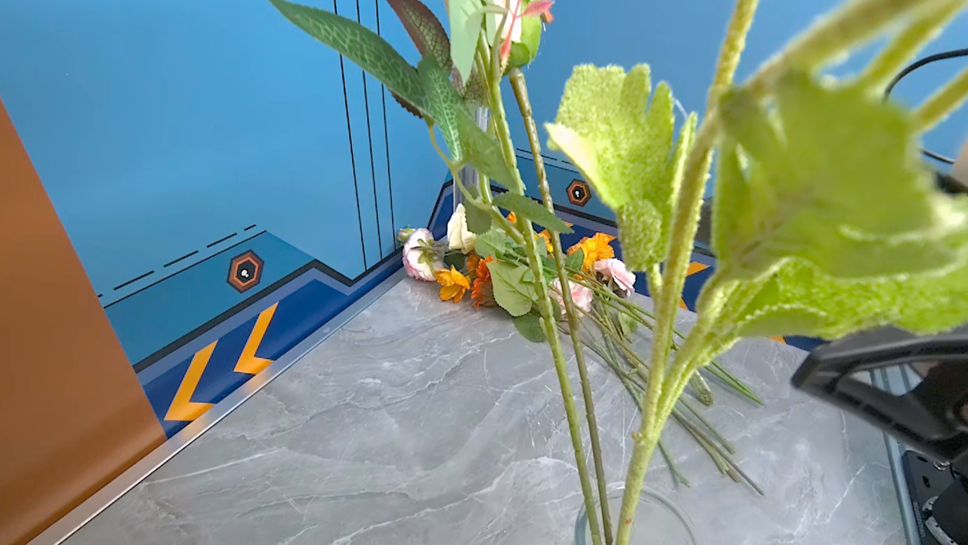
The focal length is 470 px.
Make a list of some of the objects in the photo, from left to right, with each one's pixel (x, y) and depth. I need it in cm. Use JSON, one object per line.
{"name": "pink artificial flower", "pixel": [421, 261], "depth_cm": 72.8}
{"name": "orange artificial flower", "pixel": [454, 284], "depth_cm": 71.3}
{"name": "orange artificial flower", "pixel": [482, 296], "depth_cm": 71.0}
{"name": "orange artificial flower", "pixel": [597, 248], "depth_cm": 79.4}

